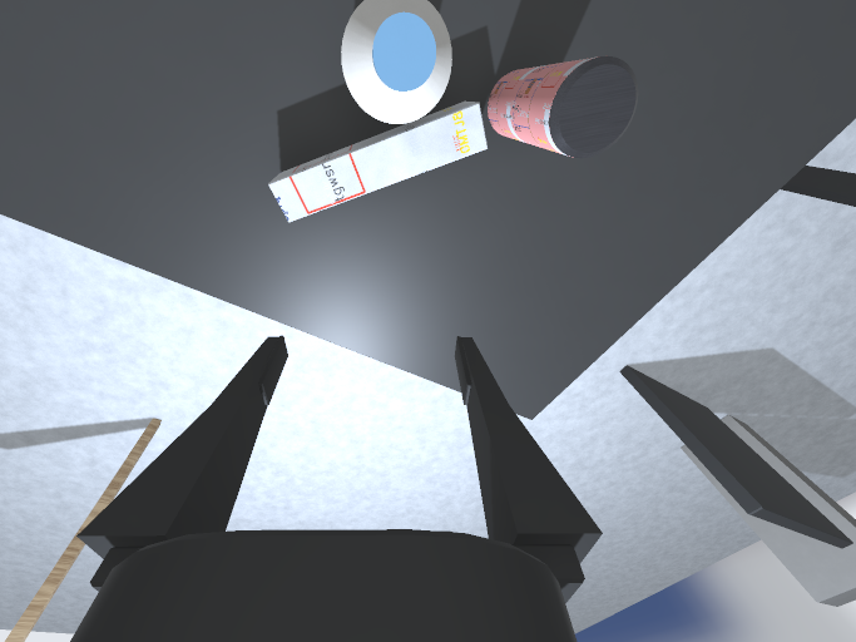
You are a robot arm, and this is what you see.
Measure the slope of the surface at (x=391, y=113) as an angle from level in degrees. 58°.
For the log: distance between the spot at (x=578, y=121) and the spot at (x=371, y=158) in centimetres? 15.3 cm.
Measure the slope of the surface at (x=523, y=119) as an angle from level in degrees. 90°.
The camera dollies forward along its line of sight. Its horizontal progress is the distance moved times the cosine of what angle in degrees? 54°.
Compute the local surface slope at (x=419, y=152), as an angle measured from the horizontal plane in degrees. 0°.
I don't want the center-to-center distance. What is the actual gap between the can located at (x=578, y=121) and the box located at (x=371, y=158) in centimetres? 1.7 cm.
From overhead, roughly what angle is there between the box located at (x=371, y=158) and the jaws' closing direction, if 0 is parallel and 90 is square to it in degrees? 19°.
